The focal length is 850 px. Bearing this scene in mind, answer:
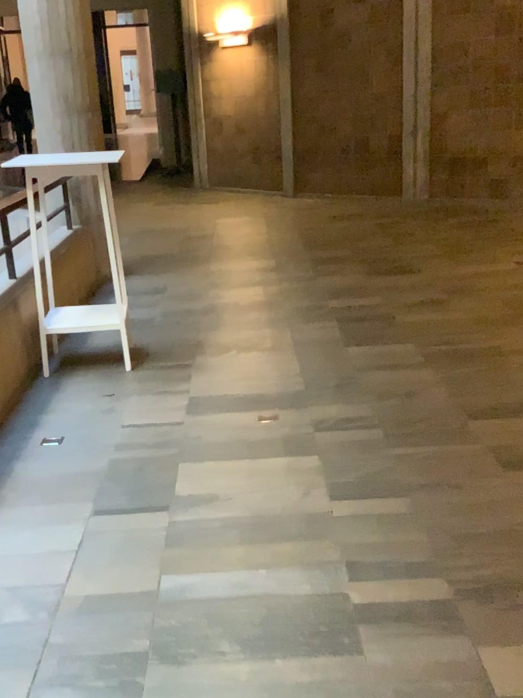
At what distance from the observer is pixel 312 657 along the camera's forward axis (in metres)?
2.35

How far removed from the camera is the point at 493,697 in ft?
7.10

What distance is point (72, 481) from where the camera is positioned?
3.50 m

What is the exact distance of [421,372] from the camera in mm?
4526

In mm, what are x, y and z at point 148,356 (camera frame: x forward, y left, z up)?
(4980, 658, -45)

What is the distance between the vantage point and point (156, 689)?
2250 mm

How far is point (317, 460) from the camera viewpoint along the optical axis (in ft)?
11.7

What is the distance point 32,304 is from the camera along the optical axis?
471 cm

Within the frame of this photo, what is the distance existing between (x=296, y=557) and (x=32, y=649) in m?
0.90

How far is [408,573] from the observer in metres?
2.73

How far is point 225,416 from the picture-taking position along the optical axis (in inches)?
161

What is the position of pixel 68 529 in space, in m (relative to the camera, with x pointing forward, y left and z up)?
(3.11, 0.70, -0.66)

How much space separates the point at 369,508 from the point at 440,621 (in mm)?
711

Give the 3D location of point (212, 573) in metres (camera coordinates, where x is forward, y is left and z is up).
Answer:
(2.79, 0.16, -0.73)

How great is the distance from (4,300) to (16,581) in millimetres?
1907
